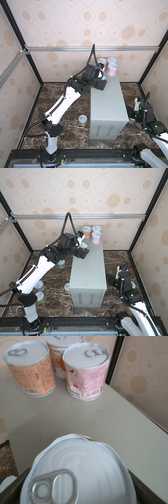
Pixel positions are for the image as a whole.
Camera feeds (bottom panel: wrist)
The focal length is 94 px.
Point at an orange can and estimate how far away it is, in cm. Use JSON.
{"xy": [29, 369], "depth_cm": 14.5}
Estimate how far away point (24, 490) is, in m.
0.06
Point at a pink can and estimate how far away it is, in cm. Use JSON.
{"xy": [85, 372], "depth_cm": 13.6}
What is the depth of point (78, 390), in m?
0.17
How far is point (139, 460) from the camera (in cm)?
12.8
